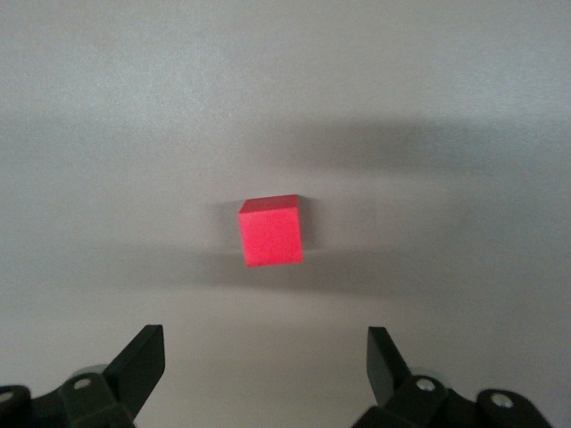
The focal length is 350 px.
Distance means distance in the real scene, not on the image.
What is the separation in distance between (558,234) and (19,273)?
0.37 m

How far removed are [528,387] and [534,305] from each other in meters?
0.07

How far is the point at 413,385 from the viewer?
10.4cm

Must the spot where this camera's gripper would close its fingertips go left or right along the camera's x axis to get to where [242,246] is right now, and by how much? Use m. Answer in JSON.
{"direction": "left", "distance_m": 0.021}

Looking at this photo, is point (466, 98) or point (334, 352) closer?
point (466, 98)

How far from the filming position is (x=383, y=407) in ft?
0.29

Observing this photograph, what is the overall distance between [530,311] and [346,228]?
14.1 centimetres

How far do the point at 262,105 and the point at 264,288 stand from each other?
4.76 inches

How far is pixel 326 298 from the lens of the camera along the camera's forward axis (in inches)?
9.45

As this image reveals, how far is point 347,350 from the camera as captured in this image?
0.25 meters

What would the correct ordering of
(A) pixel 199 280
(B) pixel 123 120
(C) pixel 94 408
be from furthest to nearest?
1. (A) pixel 199 280
2. (B) pixel 123 120
3. (C) pixel 94 408

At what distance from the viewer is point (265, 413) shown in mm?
269

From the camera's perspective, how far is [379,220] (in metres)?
0.22

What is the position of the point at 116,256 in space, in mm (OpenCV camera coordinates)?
(-119, 27, 239)

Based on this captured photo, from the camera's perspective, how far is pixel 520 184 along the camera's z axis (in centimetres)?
21.2

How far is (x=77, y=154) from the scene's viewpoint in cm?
22.1

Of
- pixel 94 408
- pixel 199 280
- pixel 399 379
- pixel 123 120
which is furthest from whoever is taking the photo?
pixel 199 280

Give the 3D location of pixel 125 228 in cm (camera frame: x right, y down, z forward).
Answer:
(-11.0, 0.7, 23.3)

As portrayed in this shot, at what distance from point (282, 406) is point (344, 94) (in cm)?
23.1

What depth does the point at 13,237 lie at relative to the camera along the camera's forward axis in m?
0.24

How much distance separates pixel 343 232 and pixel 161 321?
0.15m

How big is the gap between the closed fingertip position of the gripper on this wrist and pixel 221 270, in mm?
86

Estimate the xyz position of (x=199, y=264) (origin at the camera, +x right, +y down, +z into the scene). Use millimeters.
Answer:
(-61, 32, 237)

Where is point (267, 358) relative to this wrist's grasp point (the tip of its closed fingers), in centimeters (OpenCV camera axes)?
(-0.5, 4.2, 9.1)

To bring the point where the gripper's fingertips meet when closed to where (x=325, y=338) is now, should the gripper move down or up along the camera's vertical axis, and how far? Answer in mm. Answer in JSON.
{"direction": "down", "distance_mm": 25}

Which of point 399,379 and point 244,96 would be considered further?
point 244,96

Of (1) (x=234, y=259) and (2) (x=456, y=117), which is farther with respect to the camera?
(1) (x=234, y=259)
